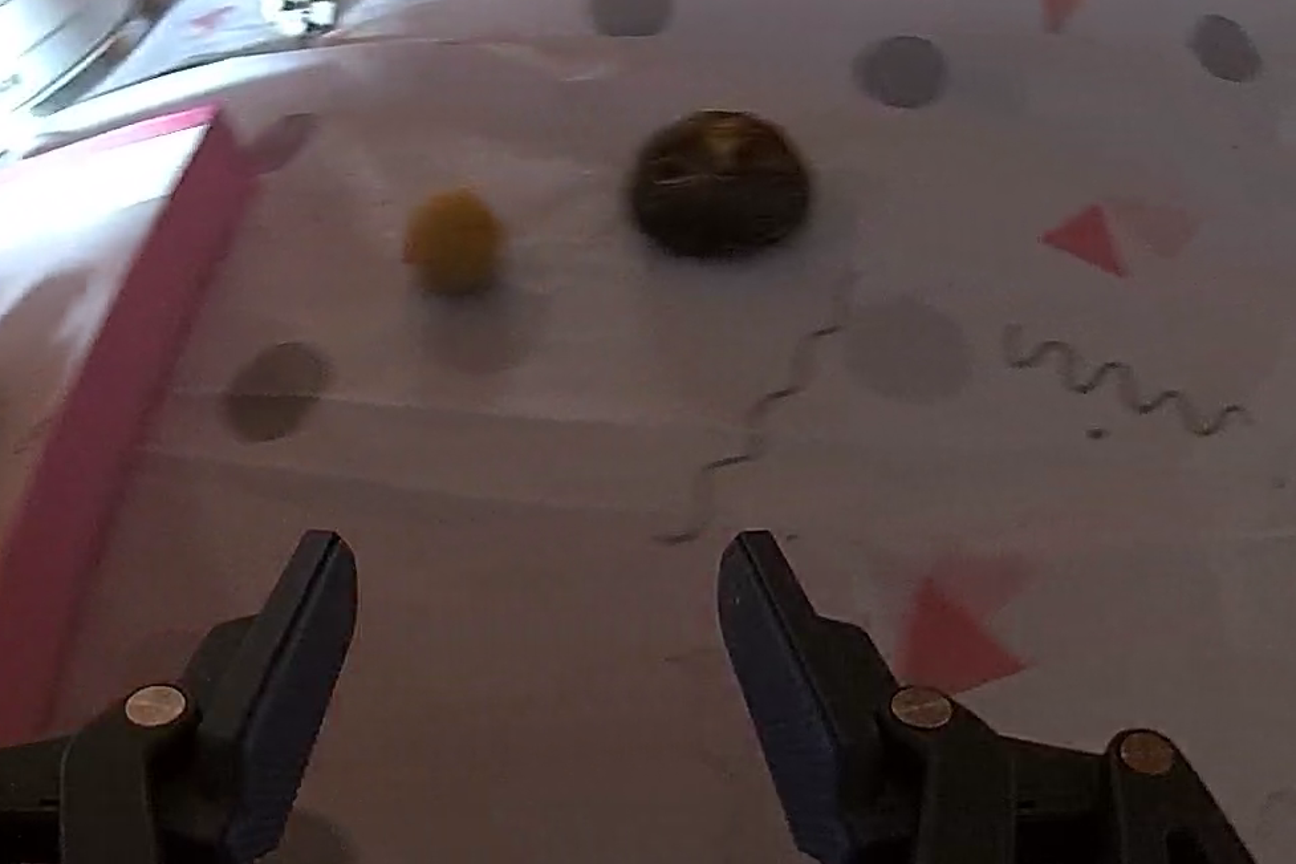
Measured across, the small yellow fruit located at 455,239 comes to 1.0 inches.
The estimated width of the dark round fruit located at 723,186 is 1.9 inches.
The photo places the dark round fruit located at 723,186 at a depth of 7.7 inches.
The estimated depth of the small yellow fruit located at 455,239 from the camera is 8.1 inches.
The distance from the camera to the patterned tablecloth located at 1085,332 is 6.6 inches.
